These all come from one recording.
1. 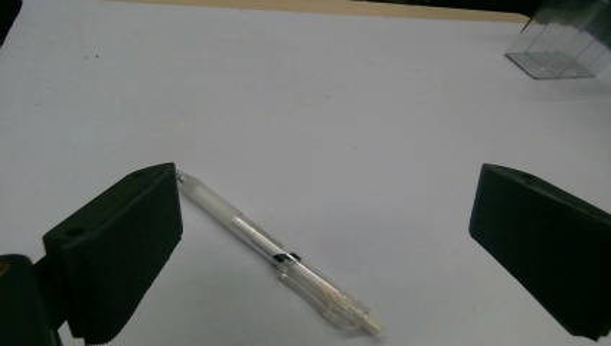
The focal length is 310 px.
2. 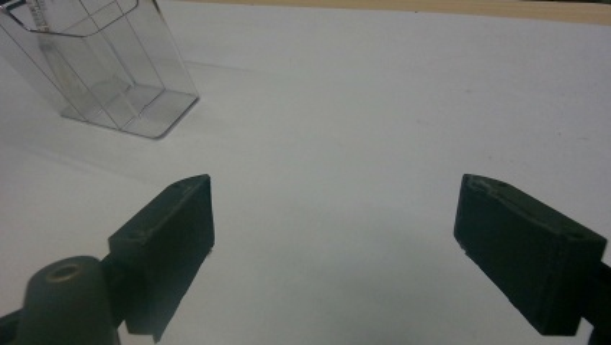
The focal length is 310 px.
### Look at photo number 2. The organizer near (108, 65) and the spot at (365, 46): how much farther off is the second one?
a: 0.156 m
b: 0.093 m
b

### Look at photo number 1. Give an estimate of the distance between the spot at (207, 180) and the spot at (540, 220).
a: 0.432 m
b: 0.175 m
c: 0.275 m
b

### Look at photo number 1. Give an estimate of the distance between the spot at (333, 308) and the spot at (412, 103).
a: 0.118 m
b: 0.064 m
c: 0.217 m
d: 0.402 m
c

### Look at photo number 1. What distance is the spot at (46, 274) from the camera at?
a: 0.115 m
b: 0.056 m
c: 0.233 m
b

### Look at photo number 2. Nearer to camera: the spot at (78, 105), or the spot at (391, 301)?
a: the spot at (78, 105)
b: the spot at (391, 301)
b

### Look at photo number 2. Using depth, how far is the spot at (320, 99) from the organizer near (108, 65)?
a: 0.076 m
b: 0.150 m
b

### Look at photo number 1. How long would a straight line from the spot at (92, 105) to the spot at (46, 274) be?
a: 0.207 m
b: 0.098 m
a

